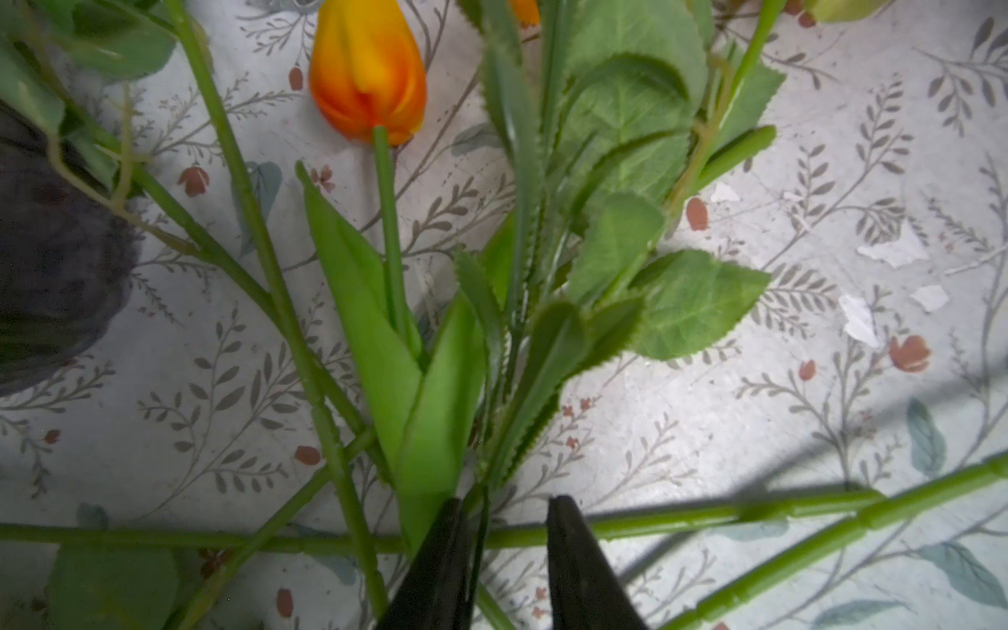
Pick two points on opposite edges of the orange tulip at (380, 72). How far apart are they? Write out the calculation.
Physical size ≈ 3.4 cm
Endpoints: (309, 72), (424, 72)
Apparent size = 424 − 309 = 115 px
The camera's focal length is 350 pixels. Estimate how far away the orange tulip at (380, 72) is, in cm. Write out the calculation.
Distance from the camera = focal length × physical size / apparent size = 350 × 3.4 / 115 = 10.3 cm
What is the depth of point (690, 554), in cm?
11.6
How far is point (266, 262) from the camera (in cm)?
12.0
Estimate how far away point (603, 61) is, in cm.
8.2
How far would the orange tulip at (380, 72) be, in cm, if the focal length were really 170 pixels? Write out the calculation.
Distance from the camera = focal length × physical size / apparent size = 170 × 3.4 / 115 = 5.0 cm
